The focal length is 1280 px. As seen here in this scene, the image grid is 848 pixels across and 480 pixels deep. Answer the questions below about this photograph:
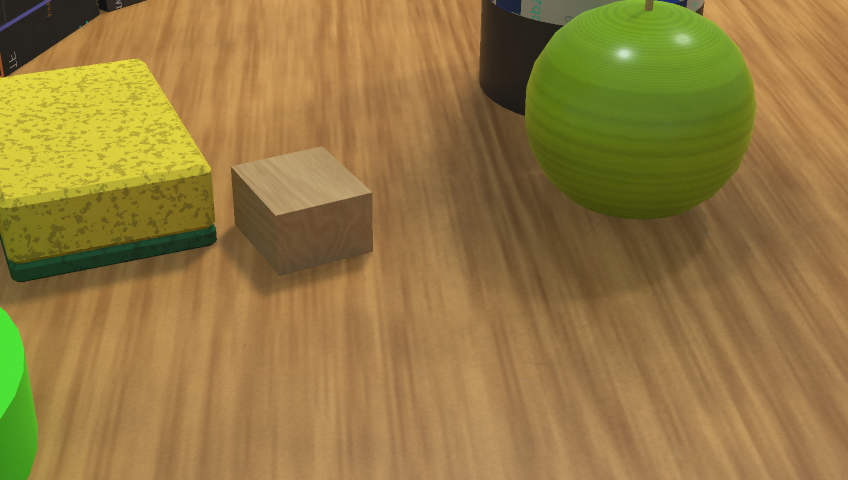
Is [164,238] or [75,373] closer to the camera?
[75,373]

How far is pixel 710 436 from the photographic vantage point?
1.081ft

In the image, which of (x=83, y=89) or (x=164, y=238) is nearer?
(x=164, y=238)

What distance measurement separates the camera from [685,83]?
0.386 m

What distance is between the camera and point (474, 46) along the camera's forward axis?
1.850 ft

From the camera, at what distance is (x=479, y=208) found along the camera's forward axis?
43.5 cm

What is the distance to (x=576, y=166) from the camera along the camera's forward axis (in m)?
0.401

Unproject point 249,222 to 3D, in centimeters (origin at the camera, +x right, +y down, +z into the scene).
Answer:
(-5.6, -0.6, 40.9)

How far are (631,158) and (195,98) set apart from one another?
7.83 inches

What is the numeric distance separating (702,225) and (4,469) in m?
0.236

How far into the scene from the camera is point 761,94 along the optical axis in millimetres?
521

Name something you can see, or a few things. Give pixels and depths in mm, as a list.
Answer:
- block (302, 210): 388 mm

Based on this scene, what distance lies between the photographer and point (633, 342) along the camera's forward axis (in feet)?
1.201

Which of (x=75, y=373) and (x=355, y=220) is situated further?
(x=355, y=220)

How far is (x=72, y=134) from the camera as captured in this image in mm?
416

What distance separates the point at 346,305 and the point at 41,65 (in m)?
0.230

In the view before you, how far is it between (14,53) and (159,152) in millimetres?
160

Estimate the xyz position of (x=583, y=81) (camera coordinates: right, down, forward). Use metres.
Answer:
(0.049, -0.049, 0.393)
